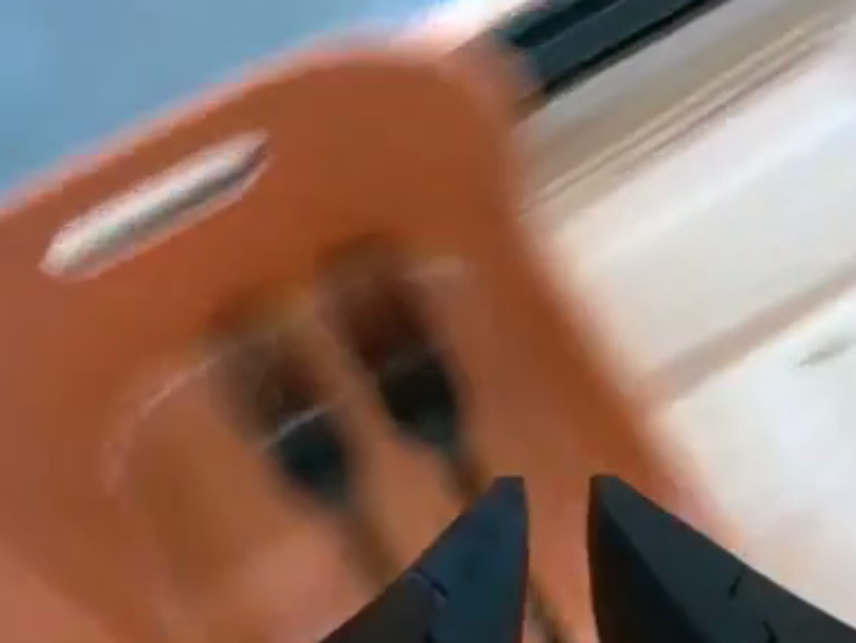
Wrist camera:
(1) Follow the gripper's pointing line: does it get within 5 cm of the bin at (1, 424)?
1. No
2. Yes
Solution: 1
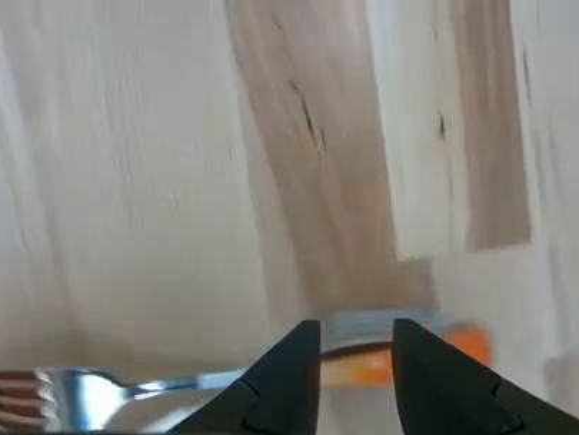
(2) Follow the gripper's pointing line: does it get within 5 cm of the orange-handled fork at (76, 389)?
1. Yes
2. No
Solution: 2
